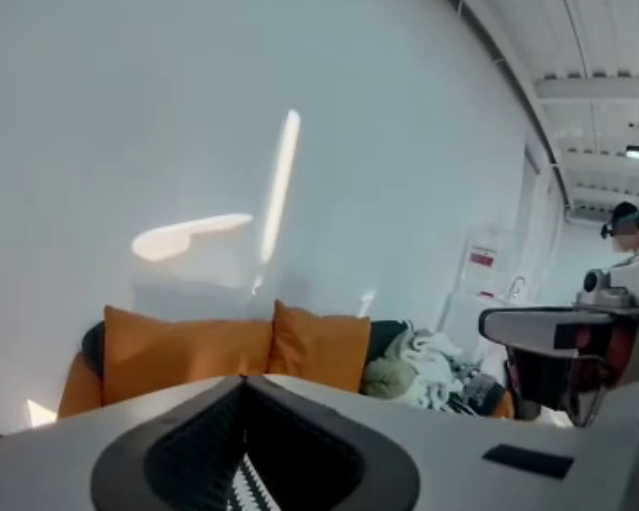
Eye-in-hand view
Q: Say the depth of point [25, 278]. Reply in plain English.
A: In camera coordinates, point [25, 278] has a depth of 44.7 cm.
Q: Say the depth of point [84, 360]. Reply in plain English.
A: In camera coordinates, point [84, 360] has a depth of 54.1 cm.
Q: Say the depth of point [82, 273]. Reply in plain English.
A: In camera coordinates, point [82, 273] has a depth of 55.5 cm.
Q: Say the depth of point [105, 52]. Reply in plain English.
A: In camera coordinates, point [105, 52] has a depth of 45.9 cm.
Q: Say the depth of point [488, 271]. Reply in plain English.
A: In camera coordinates, point [488, 271] has a depth of 174.3 cm.
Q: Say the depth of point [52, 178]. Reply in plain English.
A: In camera coordinates, point [52, 178] has a depth of 45.4 cm.
